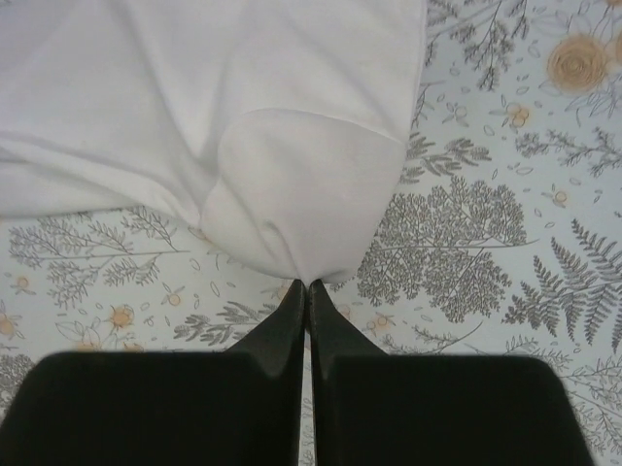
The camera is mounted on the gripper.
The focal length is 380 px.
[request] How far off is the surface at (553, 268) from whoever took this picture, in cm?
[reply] roughly 27.5 cm
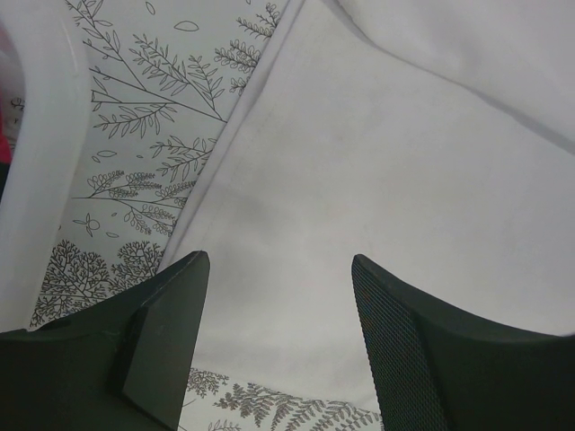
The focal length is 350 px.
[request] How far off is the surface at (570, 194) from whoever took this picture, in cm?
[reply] roughly 25.1 cm
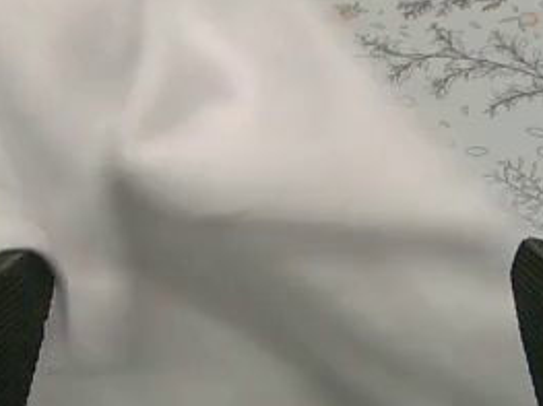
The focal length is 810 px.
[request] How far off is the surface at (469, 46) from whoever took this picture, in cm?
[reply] roughly 41.6 cm
